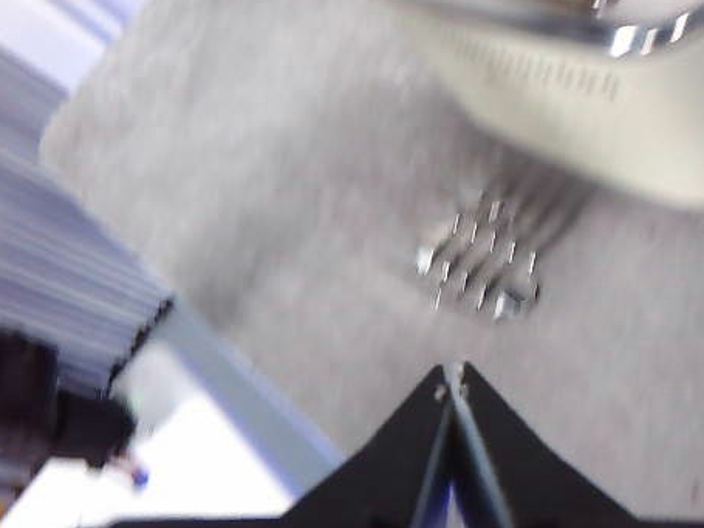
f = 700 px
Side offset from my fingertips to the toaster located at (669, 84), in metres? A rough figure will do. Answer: 0.10 metres to the right
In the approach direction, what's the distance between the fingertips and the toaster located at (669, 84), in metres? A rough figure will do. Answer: 0.22 metres
